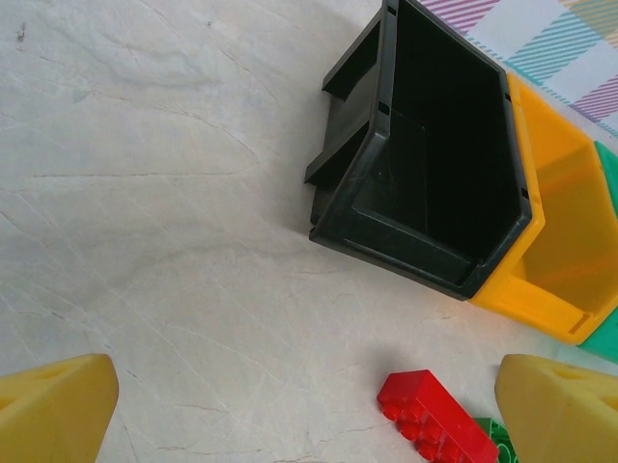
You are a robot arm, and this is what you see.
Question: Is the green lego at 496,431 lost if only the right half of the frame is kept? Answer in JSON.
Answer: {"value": "no"}

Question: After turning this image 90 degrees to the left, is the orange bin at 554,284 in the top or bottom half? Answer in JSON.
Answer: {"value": "top"}

